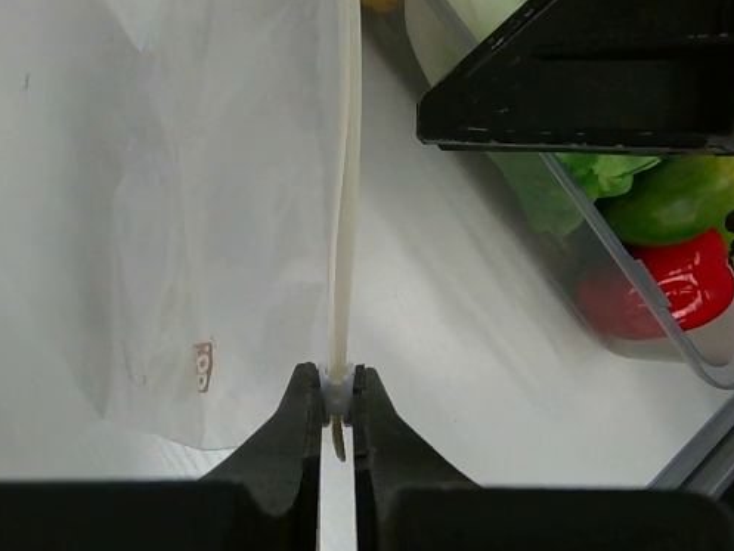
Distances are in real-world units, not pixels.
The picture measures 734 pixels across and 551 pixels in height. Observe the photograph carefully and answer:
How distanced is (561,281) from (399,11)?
209 millimetres

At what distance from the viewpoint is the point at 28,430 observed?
24.8cm

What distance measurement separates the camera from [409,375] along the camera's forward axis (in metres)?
0.343

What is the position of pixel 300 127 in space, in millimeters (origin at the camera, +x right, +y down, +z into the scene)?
(-38, -84, 333)

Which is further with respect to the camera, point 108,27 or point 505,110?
point 108,27

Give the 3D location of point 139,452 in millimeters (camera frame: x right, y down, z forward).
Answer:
(-109, 85, 267)

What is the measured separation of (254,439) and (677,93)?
0.132 meters

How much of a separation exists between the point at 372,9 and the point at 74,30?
17.5 centimetres

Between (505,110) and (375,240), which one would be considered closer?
(505,110)

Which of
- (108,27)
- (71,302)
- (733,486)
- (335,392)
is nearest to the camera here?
(335,392)

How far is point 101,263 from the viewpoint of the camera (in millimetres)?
277

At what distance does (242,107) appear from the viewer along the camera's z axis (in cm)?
32.2

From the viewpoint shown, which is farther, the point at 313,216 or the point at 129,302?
the point at 313,216

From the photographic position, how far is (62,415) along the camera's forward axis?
0.255 metres

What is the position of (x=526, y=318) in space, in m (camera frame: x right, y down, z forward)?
(0.108, 0.029, 0.394)

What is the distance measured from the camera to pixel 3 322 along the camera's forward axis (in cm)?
25.3

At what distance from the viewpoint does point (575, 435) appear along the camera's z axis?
0.393 metres

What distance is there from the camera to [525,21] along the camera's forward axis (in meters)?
0.158

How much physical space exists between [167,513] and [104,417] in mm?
261

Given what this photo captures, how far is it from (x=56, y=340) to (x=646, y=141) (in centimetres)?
25.1

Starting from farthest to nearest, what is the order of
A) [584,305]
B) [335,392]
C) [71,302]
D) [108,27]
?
[584,305]
[108,27]
[71,302]
[335,392]

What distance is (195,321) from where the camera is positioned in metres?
0.290

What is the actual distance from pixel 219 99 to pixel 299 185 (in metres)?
0.063
